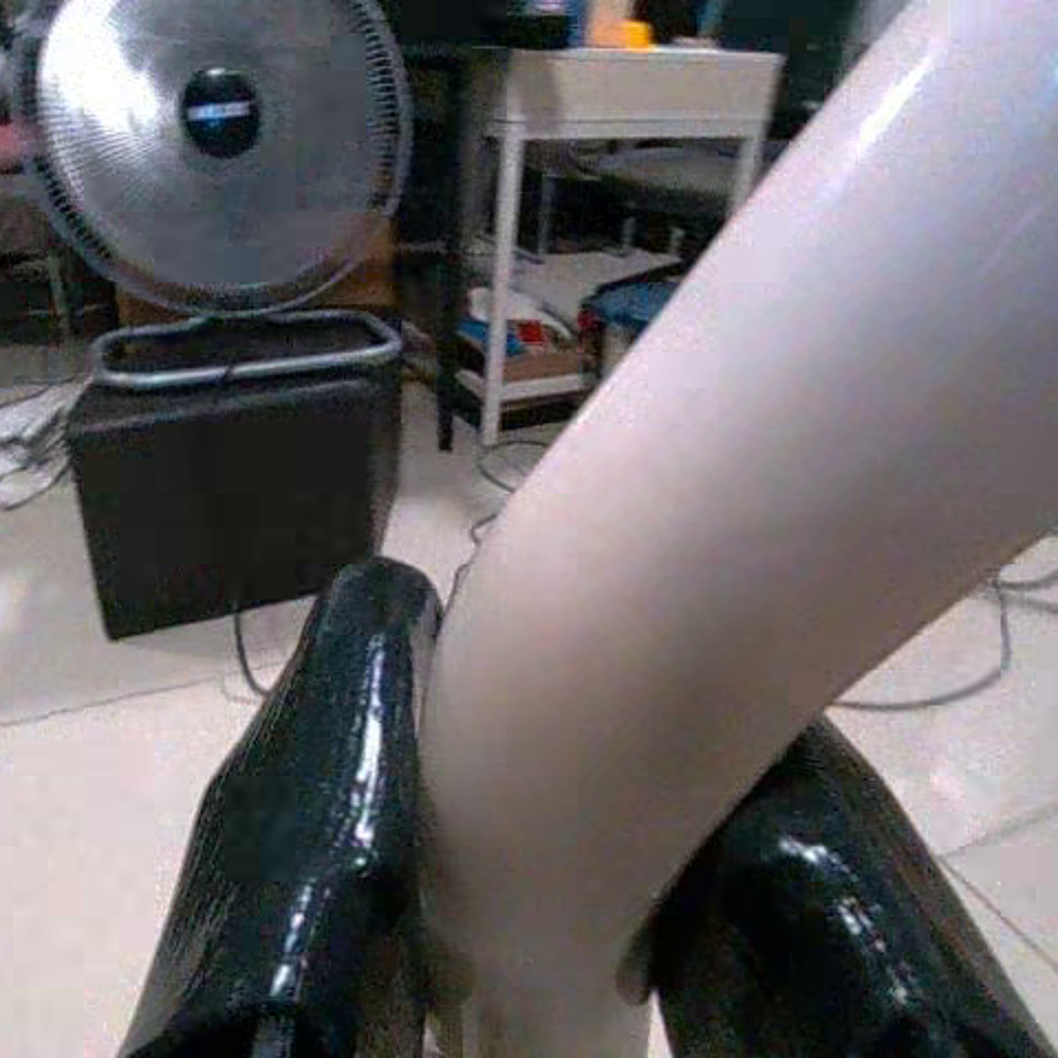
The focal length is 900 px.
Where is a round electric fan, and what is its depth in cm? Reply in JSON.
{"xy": [214, 146], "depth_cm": 96.6}
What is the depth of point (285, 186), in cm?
99.8
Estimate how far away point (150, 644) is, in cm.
106.3
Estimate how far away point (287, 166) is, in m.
0.993
